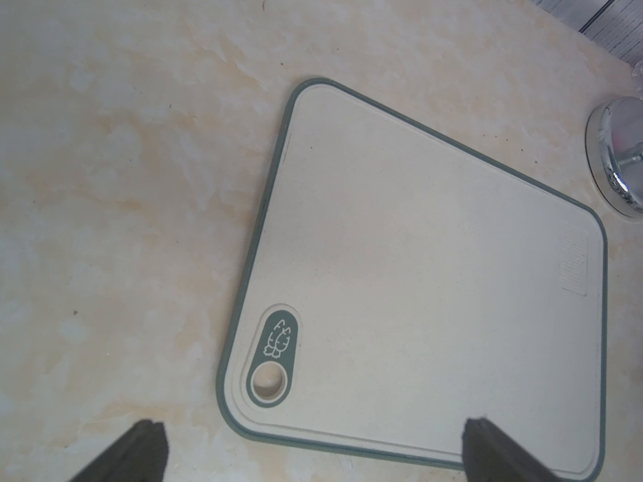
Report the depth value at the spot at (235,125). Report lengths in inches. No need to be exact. 10 inches
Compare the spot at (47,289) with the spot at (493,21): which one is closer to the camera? the spot at (47,289)
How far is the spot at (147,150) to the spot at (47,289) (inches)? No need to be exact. 4 inches
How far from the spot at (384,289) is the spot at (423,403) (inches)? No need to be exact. 4 inches
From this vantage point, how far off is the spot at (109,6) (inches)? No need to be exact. 9 inches
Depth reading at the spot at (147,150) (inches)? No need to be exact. 9 inches
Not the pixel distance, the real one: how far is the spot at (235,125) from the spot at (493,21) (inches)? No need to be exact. 14 inches
